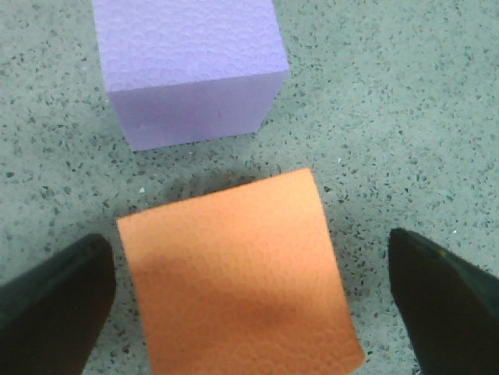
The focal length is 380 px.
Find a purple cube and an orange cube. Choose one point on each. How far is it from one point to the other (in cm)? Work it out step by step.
Purple cube: at (195, 69), depth ~ 12.3 cm
Orange cube: at (236, 276), depth ~ 10.7 cm
Difference in the image plane ~ 6.3 cm
Depth difference = 12.3 - 10.7 = 1.6 cm
Total distance = sqrt(difference in the image plane**2 + depth difference**2) = sqrt(6.3**2 + 1.6**2) = 6.5 cm
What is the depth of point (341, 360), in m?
0.105
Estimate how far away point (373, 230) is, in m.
0.181
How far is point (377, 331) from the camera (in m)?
0.168
